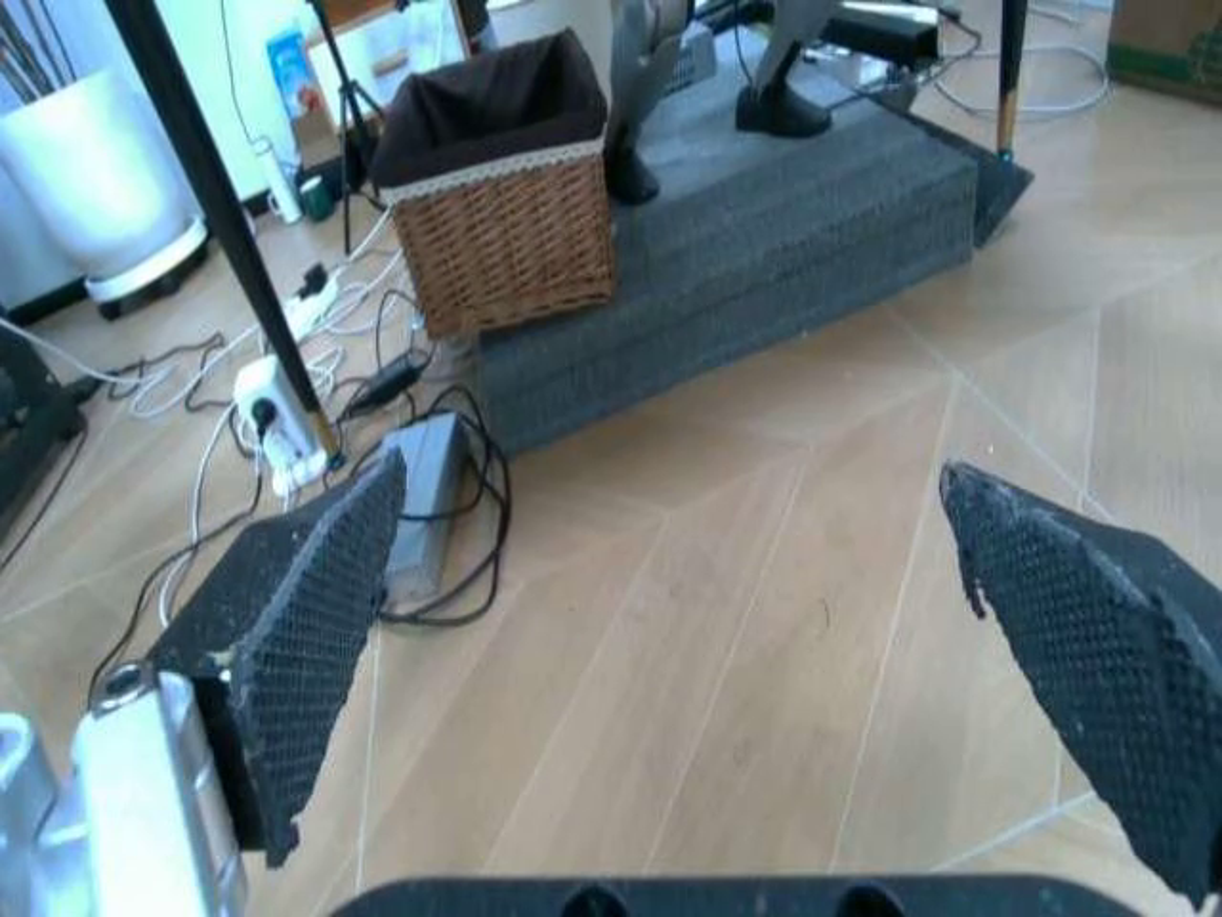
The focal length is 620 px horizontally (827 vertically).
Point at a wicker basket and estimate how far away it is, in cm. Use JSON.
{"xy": [506, 237], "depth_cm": 86.5}
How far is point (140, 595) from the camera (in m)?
1.010
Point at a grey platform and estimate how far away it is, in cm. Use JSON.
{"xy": [770, 237], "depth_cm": 91.8}
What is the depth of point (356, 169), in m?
2.114
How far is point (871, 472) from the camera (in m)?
0.737
